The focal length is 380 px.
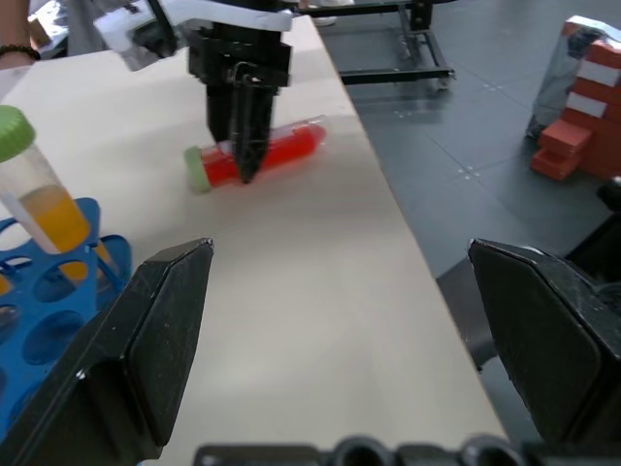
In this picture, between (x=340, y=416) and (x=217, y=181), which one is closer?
(x=340, y=416)

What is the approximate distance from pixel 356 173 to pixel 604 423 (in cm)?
24.7

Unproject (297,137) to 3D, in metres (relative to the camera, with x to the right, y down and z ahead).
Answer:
(-0.010, -0.075, 0.296)

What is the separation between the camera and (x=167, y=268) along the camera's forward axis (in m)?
0.07

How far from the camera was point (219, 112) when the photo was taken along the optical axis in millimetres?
272

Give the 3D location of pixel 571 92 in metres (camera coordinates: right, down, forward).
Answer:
(0.818, -0.446, 1.185)

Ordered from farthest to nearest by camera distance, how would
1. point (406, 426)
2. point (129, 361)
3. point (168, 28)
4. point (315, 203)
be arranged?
1. point (315, 203)
2. point (168, 28)
3. point (406, 426)
4. point (129, 361)

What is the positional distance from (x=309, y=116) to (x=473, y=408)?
27.5cm

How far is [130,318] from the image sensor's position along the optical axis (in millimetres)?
63

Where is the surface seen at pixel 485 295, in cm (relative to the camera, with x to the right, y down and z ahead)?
(4.3, 1.5, 9.4)

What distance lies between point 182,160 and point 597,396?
0.32m

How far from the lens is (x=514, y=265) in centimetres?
7.9

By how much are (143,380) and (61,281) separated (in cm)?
18.3

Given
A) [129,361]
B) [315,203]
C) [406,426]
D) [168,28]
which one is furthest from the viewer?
[315,203]

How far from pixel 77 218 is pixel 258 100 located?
0.422 feet

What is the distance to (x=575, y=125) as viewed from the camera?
122.5cm

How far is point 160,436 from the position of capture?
68 millimetres

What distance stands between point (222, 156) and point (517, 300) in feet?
0.80

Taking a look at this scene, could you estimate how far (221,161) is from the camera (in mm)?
285

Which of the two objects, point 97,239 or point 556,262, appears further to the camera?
point 97,239

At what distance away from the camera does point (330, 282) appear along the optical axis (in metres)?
0.23

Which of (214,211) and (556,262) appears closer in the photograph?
(556,262)

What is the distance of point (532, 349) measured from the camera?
2.93 inches
